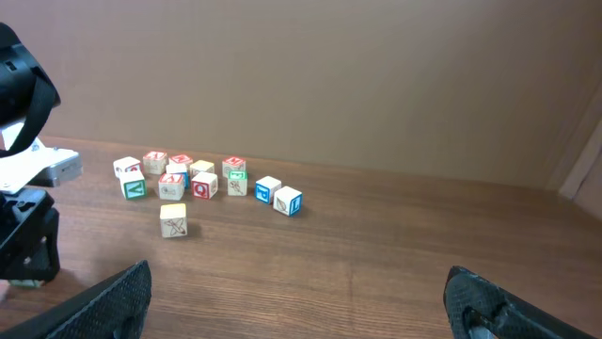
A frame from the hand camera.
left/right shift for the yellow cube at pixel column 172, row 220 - Left 157 mm.
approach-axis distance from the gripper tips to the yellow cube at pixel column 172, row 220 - 243 mm.
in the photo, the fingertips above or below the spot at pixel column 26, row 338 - Above.
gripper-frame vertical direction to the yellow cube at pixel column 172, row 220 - Down.
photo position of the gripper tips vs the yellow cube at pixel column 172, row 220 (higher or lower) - Lower.
